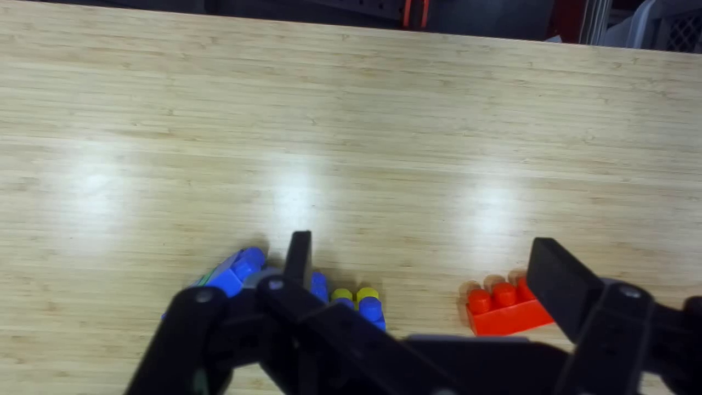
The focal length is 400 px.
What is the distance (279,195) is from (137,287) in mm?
212

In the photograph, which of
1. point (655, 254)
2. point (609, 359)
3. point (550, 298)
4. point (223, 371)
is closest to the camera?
point (609, 359)

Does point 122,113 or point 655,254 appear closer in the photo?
point 122,113

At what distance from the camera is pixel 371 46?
45.0 cm

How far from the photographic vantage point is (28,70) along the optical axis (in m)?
0.439

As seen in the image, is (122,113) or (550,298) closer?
(550,298)

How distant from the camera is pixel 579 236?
0.506 metres

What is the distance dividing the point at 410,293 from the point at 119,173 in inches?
14.91

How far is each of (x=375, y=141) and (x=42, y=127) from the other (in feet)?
1.234

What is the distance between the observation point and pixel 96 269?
0.492 m

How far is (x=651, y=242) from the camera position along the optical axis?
1.680 ft

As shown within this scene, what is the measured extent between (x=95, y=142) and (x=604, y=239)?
62.3 cm

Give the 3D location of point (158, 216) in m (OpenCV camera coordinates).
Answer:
(-0.229, 0.020, 0.481)

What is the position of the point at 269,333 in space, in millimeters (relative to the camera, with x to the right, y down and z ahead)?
(-23, 37, 113)

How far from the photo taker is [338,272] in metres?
0.504

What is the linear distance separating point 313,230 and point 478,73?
0.266 metres

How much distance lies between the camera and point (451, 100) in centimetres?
46.6

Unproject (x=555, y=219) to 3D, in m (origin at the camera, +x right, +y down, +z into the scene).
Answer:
(0.253, 0.025, 0.500)

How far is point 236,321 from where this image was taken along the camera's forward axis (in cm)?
10.8

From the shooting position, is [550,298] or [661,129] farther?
[661,129]

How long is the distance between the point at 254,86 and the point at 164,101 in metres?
0.102

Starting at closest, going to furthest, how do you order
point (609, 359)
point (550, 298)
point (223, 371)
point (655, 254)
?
point (609, 359), point (223, 371), point (550, 298), point (655, 254)

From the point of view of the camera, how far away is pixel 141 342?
515mm
